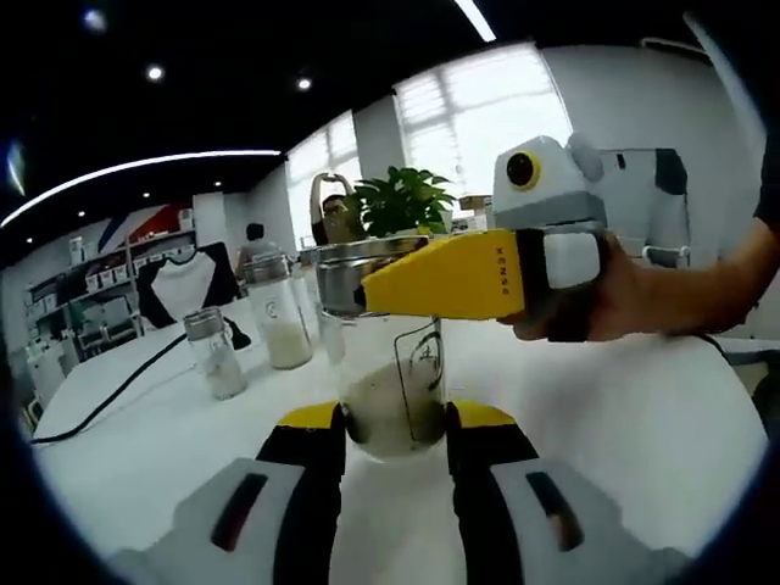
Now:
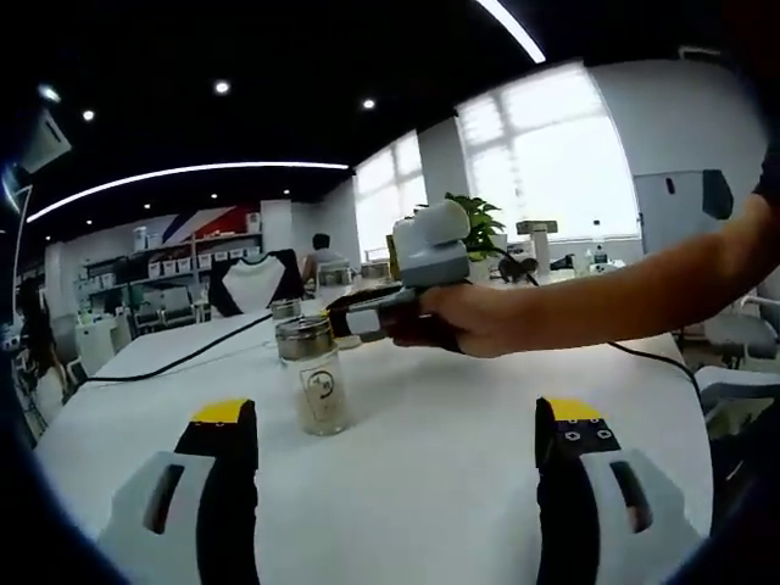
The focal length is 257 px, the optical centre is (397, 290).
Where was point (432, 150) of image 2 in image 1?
[367, 130]
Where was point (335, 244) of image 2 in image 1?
[269, 233]
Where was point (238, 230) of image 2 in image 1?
[171, 229]
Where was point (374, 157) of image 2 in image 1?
[307, 141]
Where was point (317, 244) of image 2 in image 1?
[251, 235]
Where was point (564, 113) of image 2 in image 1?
[510, 91]
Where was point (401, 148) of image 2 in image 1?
[335, 129]
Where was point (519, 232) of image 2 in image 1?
[463, 207]
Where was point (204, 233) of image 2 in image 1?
[138, 236]
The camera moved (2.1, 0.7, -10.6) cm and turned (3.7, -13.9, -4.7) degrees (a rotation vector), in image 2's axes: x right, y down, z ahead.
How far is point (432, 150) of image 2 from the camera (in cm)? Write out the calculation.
Same point in image 1: (367, 130)
Lens distortion: too large to triangulate
Estimated depth ≈ 283.6 cm
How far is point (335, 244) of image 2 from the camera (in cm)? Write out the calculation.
Same point in image 1: (269, 233)
Lens distortion: too large to triangulate
Estimated depth ≈ 503.7 cm
